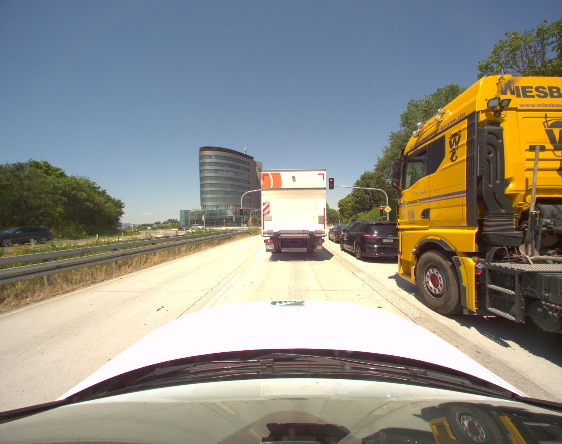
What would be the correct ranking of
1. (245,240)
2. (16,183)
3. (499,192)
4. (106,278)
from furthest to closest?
(16,183) > (245,240) > (106,278) > (499,192)

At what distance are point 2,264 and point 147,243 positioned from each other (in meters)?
4.48

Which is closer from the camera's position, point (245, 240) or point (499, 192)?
point (499, 192)

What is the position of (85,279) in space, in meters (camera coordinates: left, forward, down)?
(5.38, 5.67, 1.56)

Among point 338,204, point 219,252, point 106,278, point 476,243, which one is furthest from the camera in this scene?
point 338,204

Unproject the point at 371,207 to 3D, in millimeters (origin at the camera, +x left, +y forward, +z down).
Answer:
(-20713, 50286, -3160)

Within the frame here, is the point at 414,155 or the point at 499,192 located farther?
the point at 414,155

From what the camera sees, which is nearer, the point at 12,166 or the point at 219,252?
the point at 219,252

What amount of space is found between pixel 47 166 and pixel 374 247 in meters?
40.3

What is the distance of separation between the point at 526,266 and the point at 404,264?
238 centimetres

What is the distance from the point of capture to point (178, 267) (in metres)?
7.49

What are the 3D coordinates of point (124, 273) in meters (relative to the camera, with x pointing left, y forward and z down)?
(5.05, 6.62, 1.64)

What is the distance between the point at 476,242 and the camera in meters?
3.22

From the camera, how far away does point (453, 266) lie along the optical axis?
3.17 meters

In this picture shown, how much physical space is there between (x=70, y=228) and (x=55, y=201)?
5.15 m

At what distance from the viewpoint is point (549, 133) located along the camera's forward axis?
2.97 m

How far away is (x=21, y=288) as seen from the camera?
4609mm

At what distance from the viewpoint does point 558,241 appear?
3073 millimetres

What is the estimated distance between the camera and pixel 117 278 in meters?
6.07

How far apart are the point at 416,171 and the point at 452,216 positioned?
149 centimetres

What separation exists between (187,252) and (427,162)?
1101 centimetres

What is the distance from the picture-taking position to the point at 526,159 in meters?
2.90

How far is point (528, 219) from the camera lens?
2.80 m
